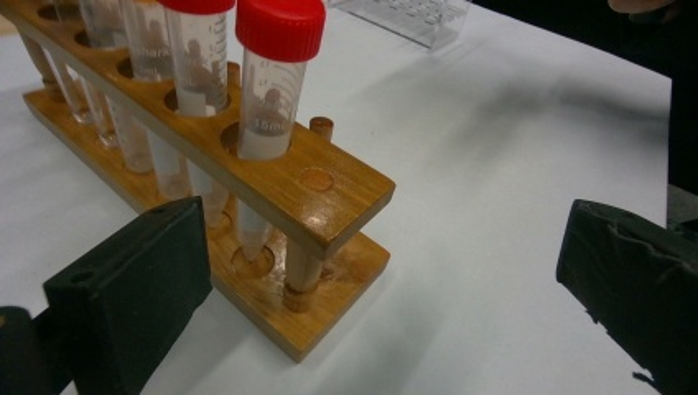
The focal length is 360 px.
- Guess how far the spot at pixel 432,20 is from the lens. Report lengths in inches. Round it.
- The spot at pixel 432,20 sits about 16in away.
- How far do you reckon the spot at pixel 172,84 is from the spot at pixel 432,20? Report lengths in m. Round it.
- 0.37m
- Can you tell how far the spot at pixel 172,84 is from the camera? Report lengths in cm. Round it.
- It's 13cm away.
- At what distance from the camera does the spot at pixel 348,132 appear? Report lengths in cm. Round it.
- It's about 27cm away.
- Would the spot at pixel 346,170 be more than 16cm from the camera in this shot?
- Nope
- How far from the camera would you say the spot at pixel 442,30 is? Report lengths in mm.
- Looks like 426mm.
